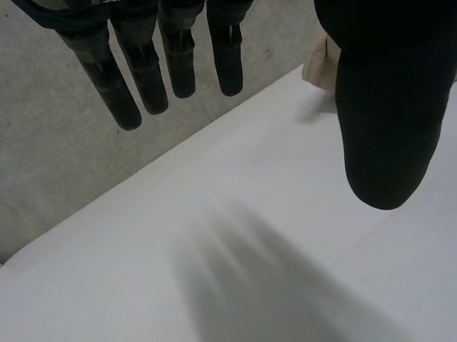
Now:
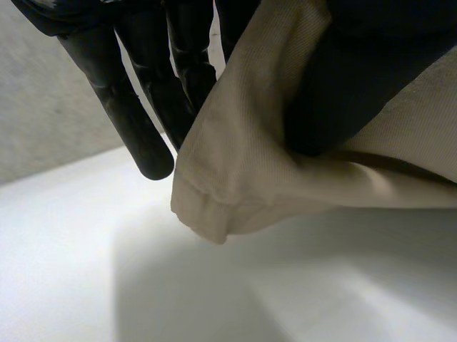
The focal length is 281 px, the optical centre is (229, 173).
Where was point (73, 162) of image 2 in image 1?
[138, 170]
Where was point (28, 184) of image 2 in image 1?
[113, 196]
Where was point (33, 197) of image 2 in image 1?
[124, 204]
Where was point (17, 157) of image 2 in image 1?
[96, 176]
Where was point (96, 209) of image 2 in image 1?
[182, 201]
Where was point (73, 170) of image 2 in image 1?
[143, 177]
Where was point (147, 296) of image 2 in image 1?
[252, 248]
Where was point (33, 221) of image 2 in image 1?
[137, 221]
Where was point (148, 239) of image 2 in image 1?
[234, 213]
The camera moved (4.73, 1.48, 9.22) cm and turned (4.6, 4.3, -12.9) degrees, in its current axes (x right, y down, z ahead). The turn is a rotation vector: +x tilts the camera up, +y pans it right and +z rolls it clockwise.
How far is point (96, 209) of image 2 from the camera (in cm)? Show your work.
In image 1: (182, 201)
Lens distortion: small
With the camera's turn undone = (182, 201) rotated by (-4.6, -4.3, 12.9) degrees = (152, 211)
Parallax in x = 152 - 96 = 56 px
Pixels from centre = 152 - 229 = -77 px
Depth = (focal length * move right - pixels from centre * move ahead) / parallax = (281 * 4.73 - (-77) * 9.22) / 56 = (1329.13 - (-709.94)) / 56 = 2039.07 / 56 = 36.4 cm
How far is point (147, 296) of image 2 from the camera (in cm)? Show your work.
In image 1: (252, 248)
Lens distortion: small
With the camera's turn undone = (252, 248) rotated by (-4.6, -4.3, 12.9) degrees = (211, 273)
Parallax in x = 211 - 147 = 64 px
Pixels from centre = 211 - 229 = -18 px
Depth = (focal length * move right - pixels from centre * move ahead) / parallax = (281 * 4.73 - (-18) * 9.22) / 64 = (1329.13 - (-165.96)) / 64 = 1495.09 / 64 = 23.4 cm
